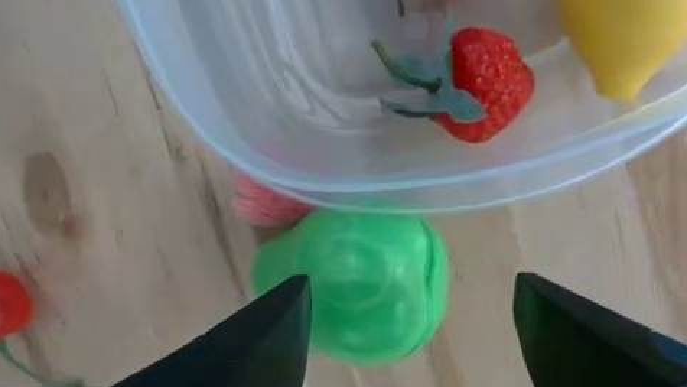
- finger-to-round green fruit located at (354, 283) gap: 1.8 cm
